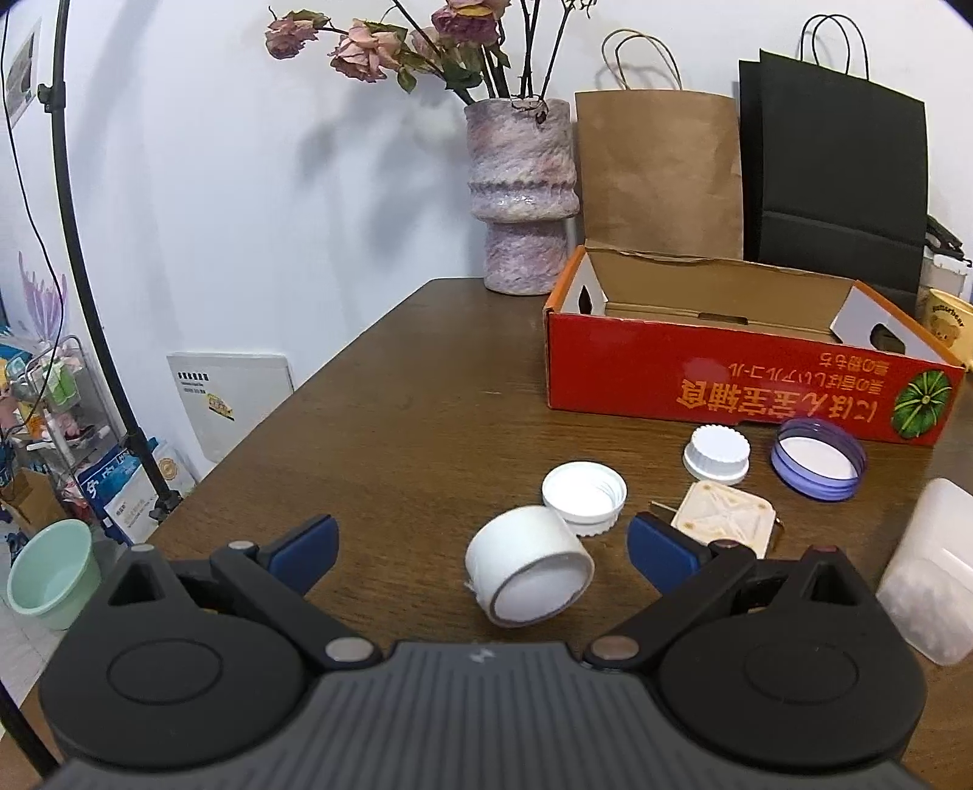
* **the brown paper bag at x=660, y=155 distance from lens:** 18 in
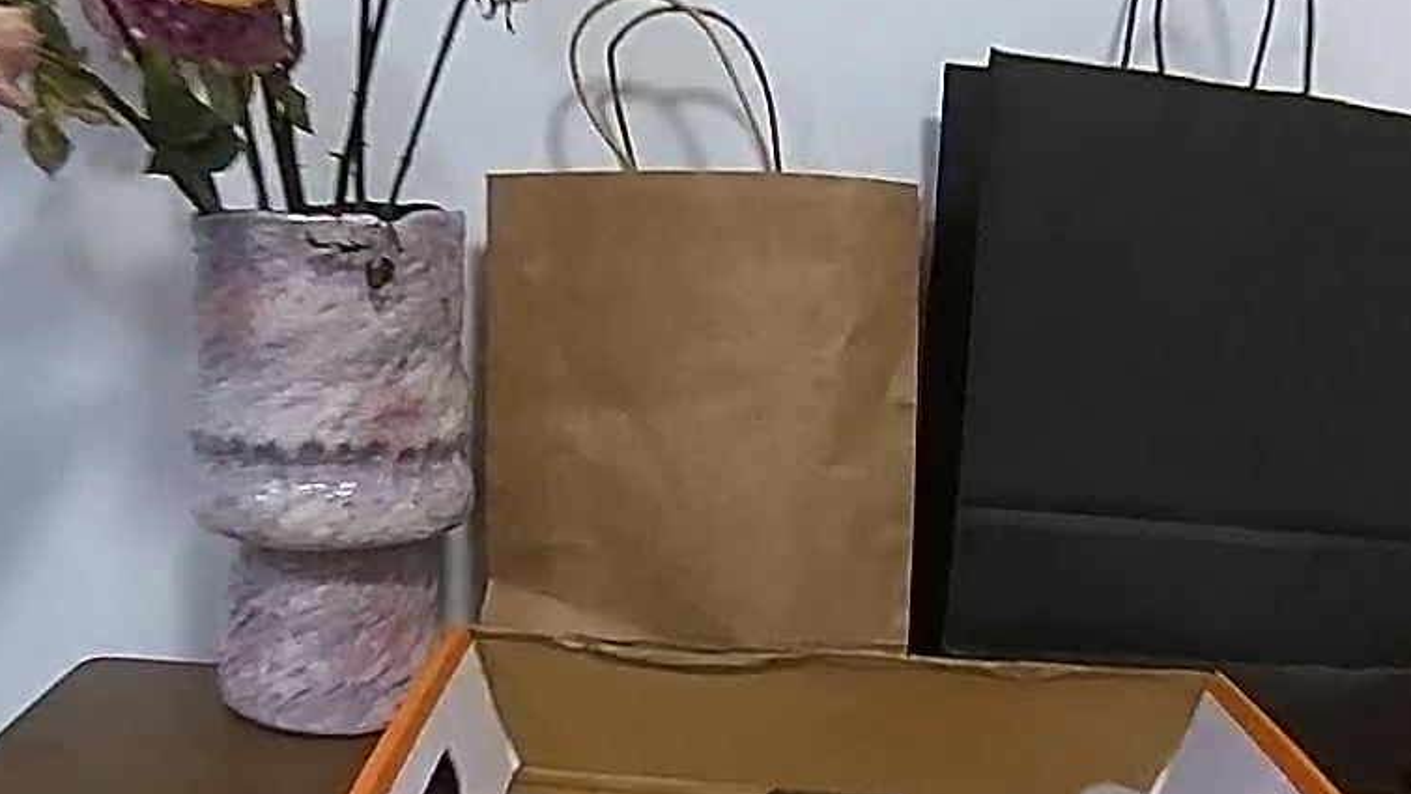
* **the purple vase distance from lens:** 23 in
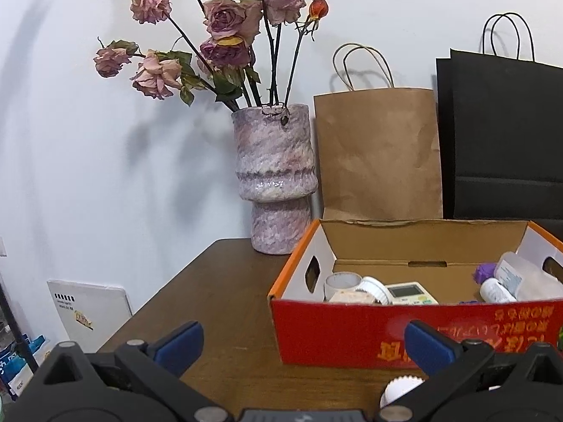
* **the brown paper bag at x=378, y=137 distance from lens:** 19 in
